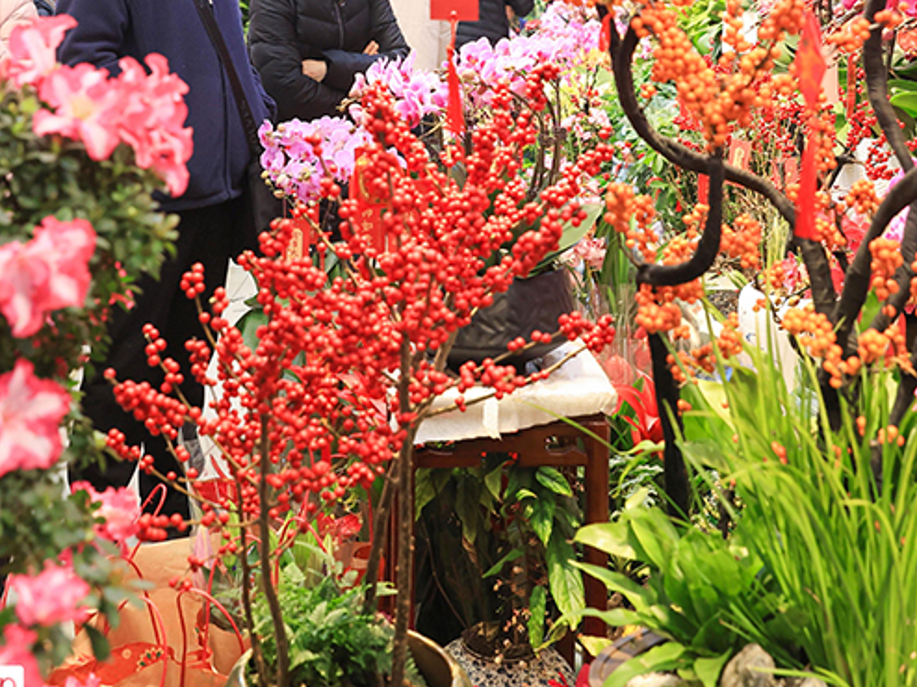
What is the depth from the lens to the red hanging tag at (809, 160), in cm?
136.9
